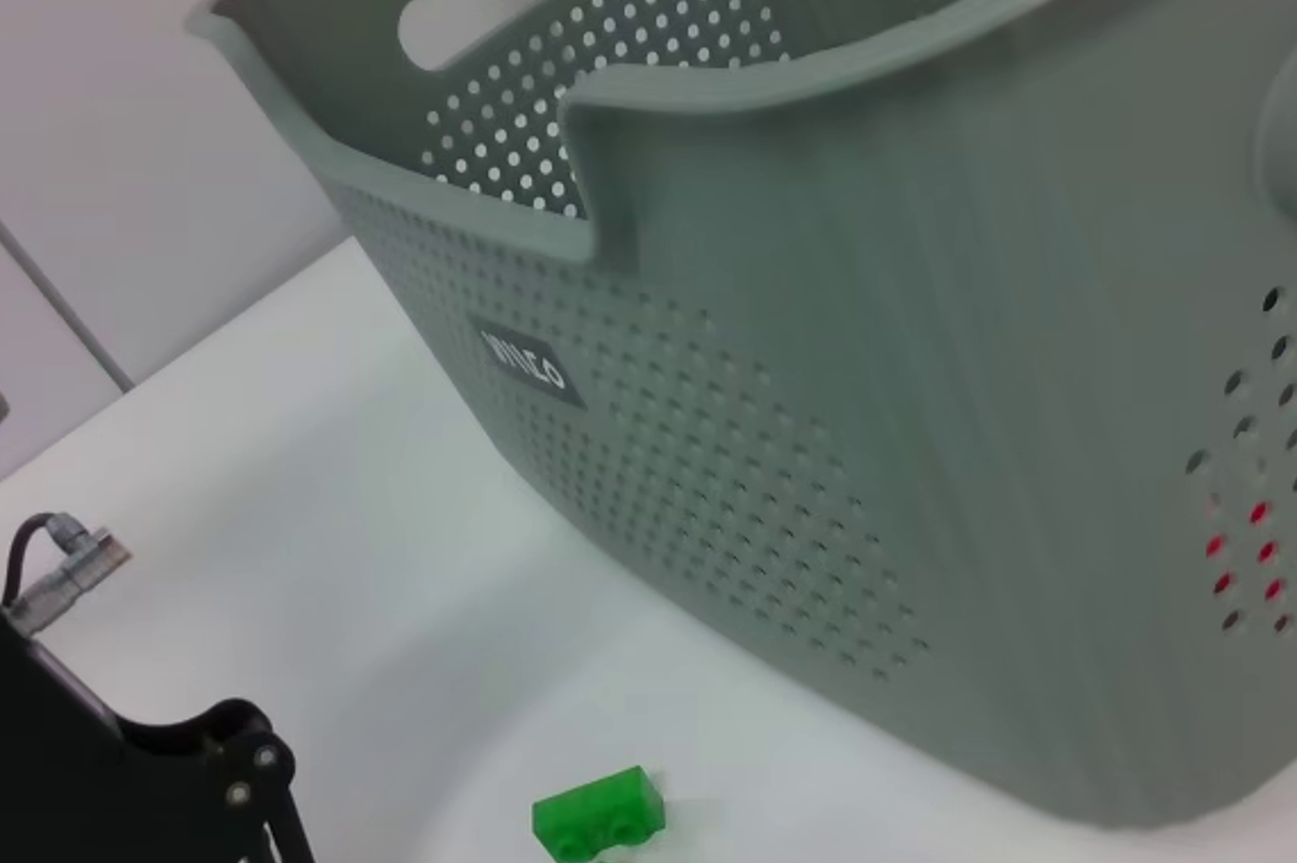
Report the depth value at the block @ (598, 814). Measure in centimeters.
35.9 cm
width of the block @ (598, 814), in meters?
0.017 m
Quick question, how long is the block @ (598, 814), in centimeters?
3.4 cm
